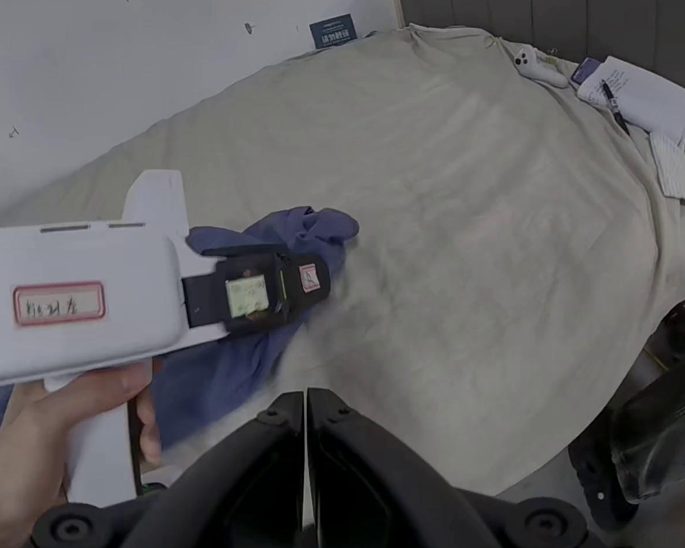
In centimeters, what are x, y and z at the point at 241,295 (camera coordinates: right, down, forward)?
(-4.9, 1.1, 15.6)

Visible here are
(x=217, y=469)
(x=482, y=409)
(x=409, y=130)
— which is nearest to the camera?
(x=217, y=469)

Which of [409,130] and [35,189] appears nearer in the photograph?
[409,130]

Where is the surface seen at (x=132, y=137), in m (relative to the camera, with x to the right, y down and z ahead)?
(-0.772, -0.499, 0.983)

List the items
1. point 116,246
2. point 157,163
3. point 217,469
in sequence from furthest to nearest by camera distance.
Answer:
point 157,163
point 116,246
point 217,469

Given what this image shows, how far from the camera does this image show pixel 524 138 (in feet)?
1.33

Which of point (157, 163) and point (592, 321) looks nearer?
point (592, 321)

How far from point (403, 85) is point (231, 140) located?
1.209ft

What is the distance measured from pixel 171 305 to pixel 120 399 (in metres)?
0.05

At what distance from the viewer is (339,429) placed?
0.268 ft

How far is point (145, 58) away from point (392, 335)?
47.15 inches

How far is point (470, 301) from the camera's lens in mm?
274

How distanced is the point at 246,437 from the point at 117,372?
0.08 metres

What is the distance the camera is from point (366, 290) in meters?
0.30

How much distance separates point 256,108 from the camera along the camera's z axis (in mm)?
698

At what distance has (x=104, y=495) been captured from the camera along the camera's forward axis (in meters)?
0.10

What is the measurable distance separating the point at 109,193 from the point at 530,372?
789mm

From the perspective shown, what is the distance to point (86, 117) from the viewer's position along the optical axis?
0.85m

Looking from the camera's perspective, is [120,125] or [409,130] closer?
[409,130]

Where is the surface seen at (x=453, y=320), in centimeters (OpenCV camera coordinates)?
(9.3, 3.9, 26.7)

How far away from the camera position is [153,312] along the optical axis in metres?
0.11

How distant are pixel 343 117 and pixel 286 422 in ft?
1.84

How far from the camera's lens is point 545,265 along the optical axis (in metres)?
0.28
